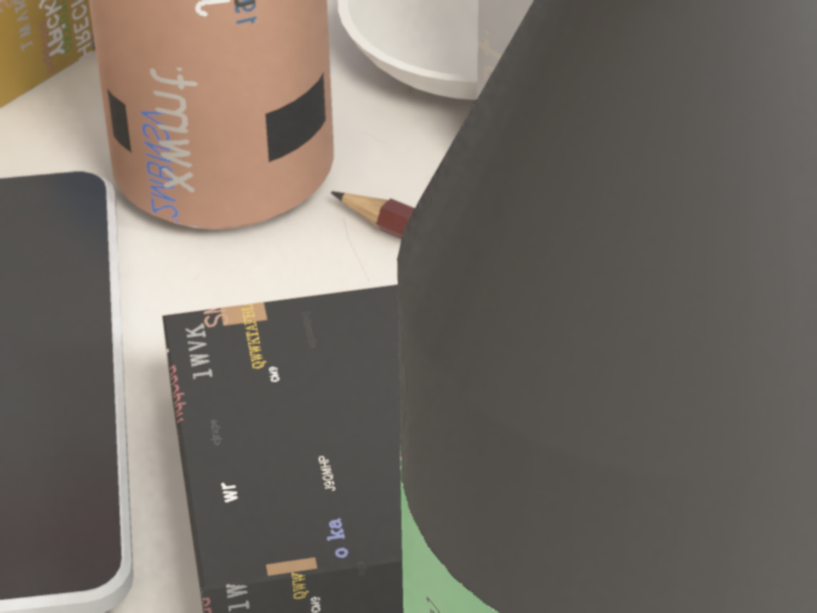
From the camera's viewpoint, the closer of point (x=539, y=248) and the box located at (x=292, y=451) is point (x=539, y=248).
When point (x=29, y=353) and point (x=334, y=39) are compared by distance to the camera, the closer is point (x=29, y=353).
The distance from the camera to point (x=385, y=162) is 23.6 in.
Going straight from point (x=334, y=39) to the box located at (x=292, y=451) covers 8.1 in.
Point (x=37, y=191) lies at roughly 22.7 in from the camera.
